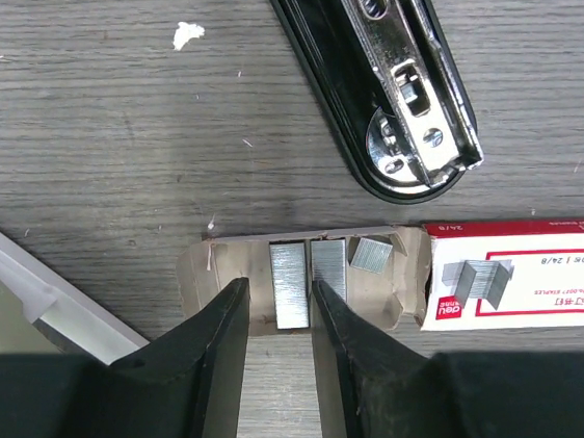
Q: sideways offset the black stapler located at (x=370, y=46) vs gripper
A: The lateral shift required before the jaws line up with the black stapler is 0.9 in to the right.
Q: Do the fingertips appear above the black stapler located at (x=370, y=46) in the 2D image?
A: No.
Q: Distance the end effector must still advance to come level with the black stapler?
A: Counting only the direction the gripper points, the black stapler is ahead of the jaw tips by 0.7 in.
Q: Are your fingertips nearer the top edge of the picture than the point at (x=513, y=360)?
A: Yes.
